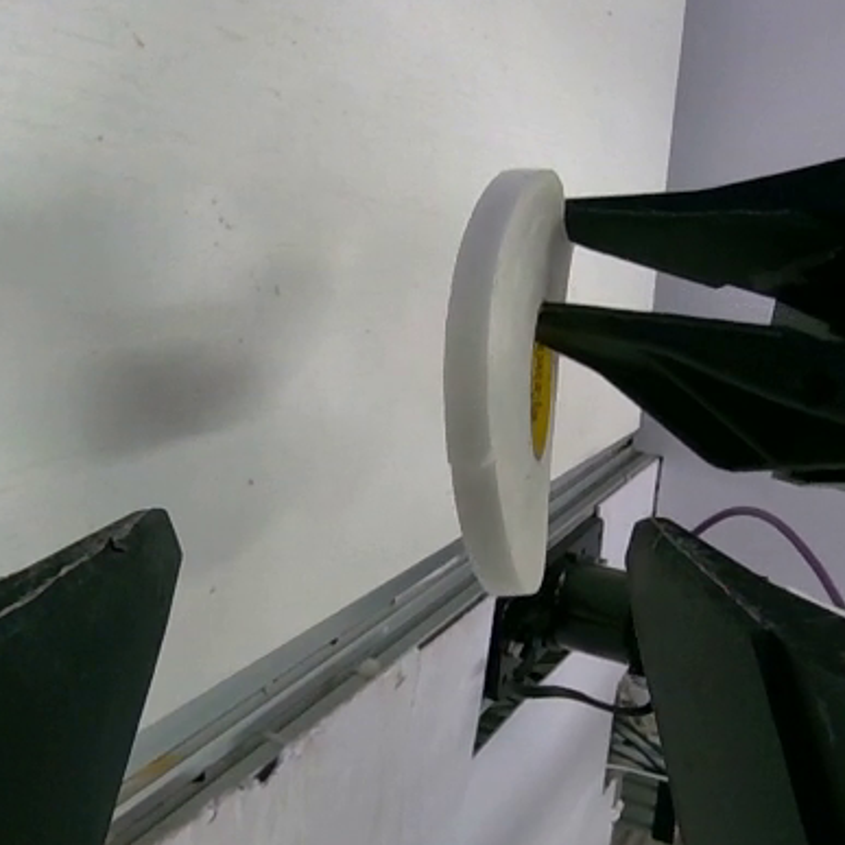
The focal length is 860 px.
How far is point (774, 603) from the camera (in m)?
0.099
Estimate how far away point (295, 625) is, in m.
0.334
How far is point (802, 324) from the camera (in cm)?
23.5
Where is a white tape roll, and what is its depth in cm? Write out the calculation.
Location: (516, 252)
Edge pixels: (483, 583), (519, 172)
Apparent size = √((519 - 483)² + (583 - 172)²) = 413 px
Physical size ≈ 9.3 cm
Distance from the camera = focal length × physical size / apparent size = 860 × 9.3 / 413 = 19.4 cm
